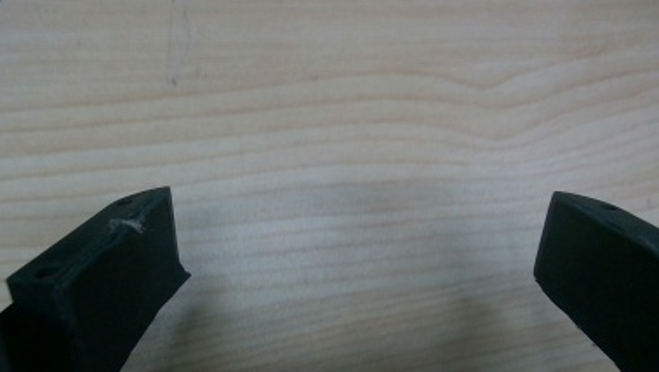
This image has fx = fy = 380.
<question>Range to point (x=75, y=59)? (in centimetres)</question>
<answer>approx. 15.0 centimetres</answer>
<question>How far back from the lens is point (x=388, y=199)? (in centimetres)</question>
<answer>approx. 12.3 centimetres</answer>
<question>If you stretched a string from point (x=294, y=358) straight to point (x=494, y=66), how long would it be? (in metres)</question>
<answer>approx. 0.134 metres</answer>
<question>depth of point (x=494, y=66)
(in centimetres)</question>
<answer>approx. 15.6 centimetres</answer>
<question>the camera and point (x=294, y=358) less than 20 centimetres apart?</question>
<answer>yes</answer>
